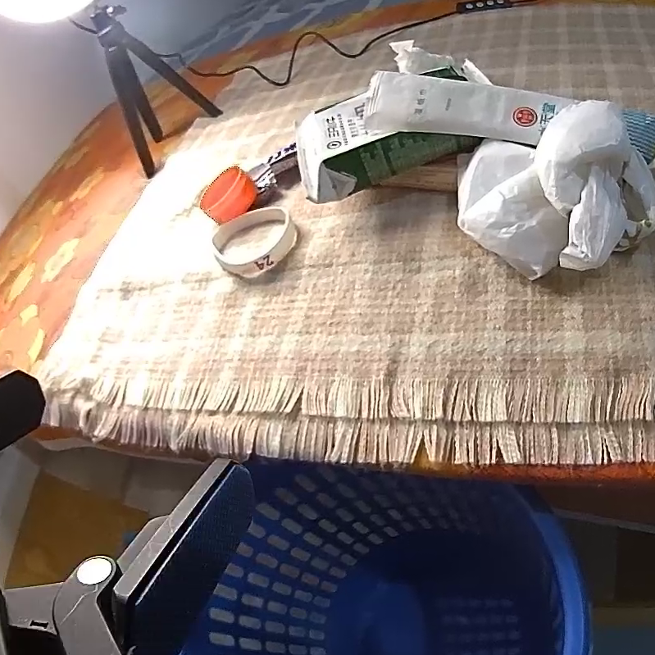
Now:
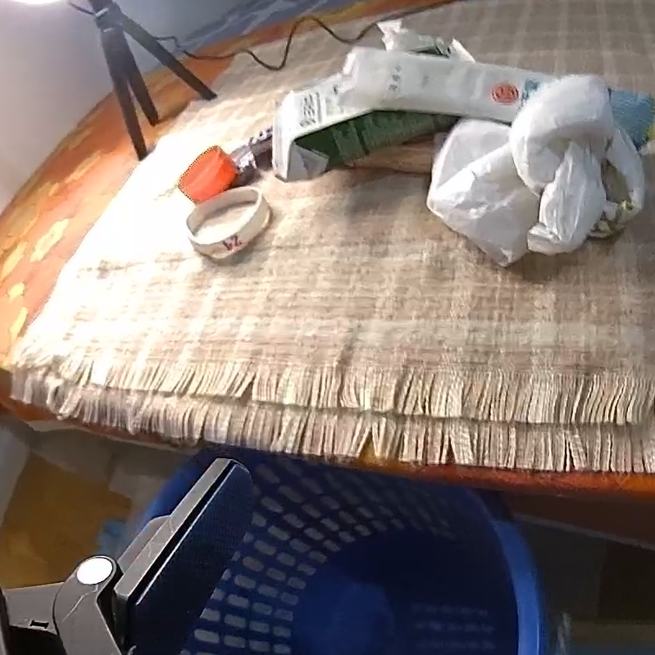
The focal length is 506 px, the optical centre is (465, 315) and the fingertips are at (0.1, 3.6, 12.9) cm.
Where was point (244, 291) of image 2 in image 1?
[280, 309]
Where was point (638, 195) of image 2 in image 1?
[654, 213]
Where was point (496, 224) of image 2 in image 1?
[526, 242]
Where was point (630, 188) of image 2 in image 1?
[647, 206]
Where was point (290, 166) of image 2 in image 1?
[320, 187]
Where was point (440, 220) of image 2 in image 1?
[471, 238]
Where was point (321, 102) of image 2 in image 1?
[344, 123]
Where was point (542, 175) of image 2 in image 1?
[569, 197]
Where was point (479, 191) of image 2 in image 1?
[508, 211]
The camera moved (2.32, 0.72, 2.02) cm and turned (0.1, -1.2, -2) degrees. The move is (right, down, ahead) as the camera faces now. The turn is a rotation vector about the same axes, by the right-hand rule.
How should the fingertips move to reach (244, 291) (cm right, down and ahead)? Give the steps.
Match in image 1: (280, 309)
Lens distortion: too large to triangulate
Depth by eye ≈ 27.5 cm
Right of the camera ≈ -12.9 cm
Down from the camera ≈ -1.4 cm
From the fingertips = (right, down, depth) - fingertips = (-12.9, -1.4, 27.5) - (0.1, 3.6, 12.9) = (-13.0, -5.0, 14.6) cm
Is that point where the fingertips would close? no
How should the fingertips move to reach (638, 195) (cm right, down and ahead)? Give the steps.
Match in image 1: (654, 213)
Lens distortion: too large to triangulate
Depth by eye ≈ 21.5 cm
Right of the camera ≈ 7.8 cm
Down from the camera ≈ -5.4 cm
From the fingertips = (right, down, depth) - fingertips = (7.8, -5.4, 21.5) - (0.1, 3.6, 12.9) = (7.7, -9.0, 8.6) cm
Is that point where the fingertips would close? no
